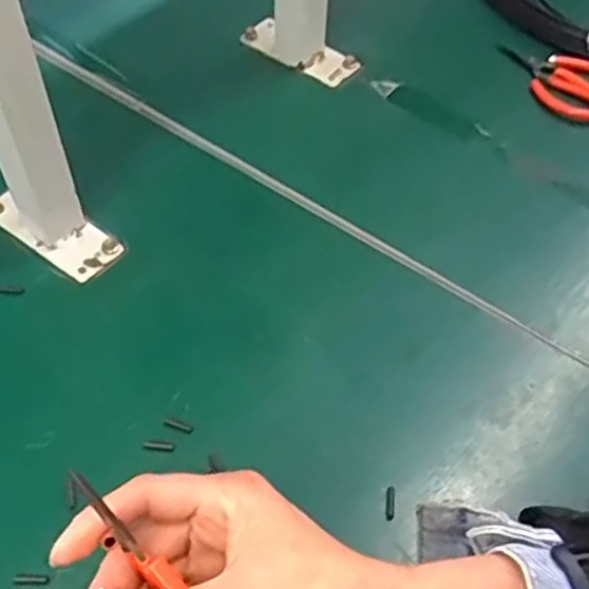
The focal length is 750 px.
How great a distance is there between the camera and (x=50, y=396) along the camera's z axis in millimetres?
437

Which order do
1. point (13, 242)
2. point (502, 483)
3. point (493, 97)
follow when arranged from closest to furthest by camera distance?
point (502, 483) → point (13, 242) → point (493, 97)

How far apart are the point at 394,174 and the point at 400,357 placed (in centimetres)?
20.1

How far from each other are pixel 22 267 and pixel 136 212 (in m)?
0.087

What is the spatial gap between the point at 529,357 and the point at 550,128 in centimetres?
21.8

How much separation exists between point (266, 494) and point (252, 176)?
0.313 meters

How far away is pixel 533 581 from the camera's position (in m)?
0.283

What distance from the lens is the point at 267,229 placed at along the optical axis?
0.520 meters

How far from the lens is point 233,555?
279 millimetres

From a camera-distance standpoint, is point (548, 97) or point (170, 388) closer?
point (170, 388)

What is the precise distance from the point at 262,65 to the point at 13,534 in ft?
1.414

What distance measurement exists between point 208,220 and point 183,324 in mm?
87

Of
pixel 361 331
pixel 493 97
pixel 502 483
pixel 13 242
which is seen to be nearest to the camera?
pixel 502 483

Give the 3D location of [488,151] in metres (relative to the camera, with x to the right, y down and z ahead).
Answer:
(0.144, -0.106, 0.572)

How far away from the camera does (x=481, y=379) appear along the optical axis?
44.6cm

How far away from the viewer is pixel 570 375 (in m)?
0.449

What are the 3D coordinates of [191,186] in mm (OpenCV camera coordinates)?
(-74, -77, 557)

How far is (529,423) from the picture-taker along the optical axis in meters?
0.430

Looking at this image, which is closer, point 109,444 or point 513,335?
point 109,444

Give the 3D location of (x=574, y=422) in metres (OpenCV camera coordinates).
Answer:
(0.163, 0.075, 0.432)

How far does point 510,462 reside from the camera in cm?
41.4

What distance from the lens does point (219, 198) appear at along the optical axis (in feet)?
1.783

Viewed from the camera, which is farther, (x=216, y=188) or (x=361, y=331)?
(x=216, y=188)
